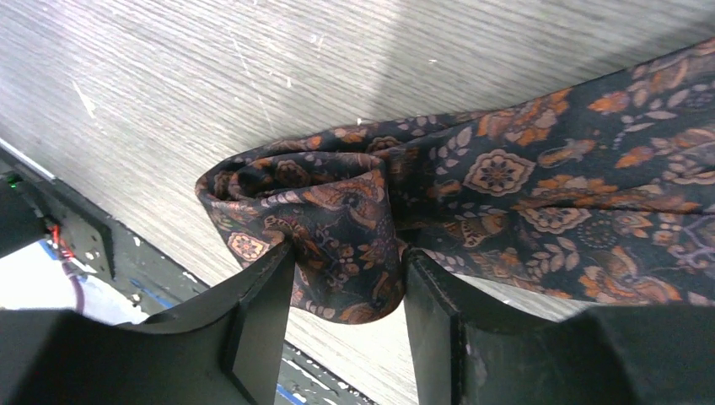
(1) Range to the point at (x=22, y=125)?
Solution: It's 11.5 inches away.
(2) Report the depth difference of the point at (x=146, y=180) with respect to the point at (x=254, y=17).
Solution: Approximately 3.8 inches.
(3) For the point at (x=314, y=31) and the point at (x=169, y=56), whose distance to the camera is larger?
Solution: The point at (x=169, y=56) is the farther one.
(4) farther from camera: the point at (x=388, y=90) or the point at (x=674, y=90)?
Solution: It's the point at (x=388, y=90).
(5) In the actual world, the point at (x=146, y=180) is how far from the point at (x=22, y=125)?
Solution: roughly 5.9 inches
